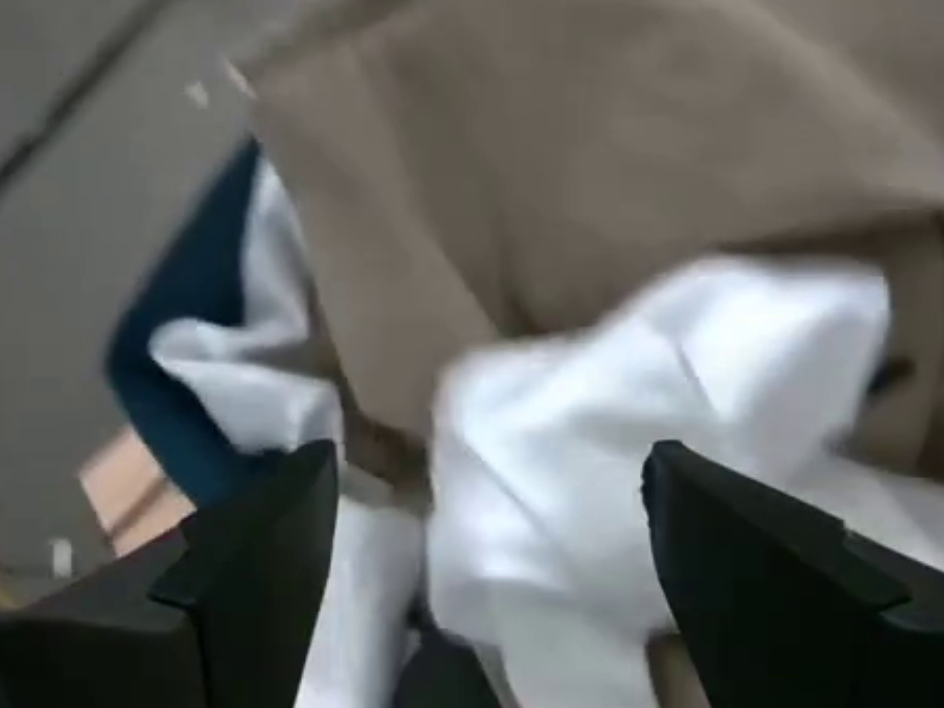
fingertips to the white garment at (727,365) along approach axis: 49 mm.
lateral and vertical gripper move to the white garment at (727,365): 57 mm to the right / 1 mm up.
